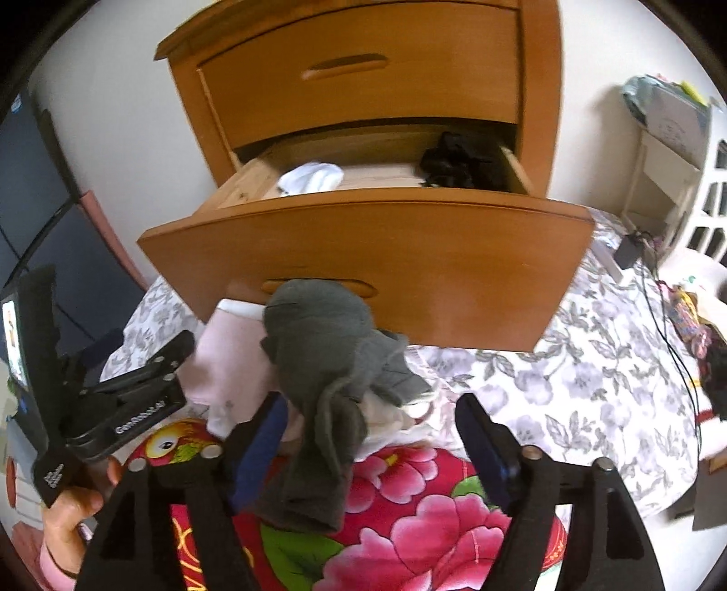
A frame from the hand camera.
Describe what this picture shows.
A wooden drawer unit stands open with a few clothes inside, while a dark grey cloth and other fabrics lie in front of it on floral material, with black grippers at the edges and a hand at the lower left.
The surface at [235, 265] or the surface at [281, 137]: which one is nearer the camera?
surface at [235, 265]
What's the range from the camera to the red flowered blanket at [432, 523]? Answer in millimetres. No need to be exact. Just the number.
116
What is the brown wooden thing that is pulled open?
A drawer.
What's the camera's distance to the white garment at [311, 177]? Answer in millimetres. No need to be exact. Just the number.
340
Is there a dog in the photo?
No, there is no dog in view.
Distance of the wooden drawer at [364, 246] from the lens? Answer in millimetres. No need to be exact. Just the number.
171
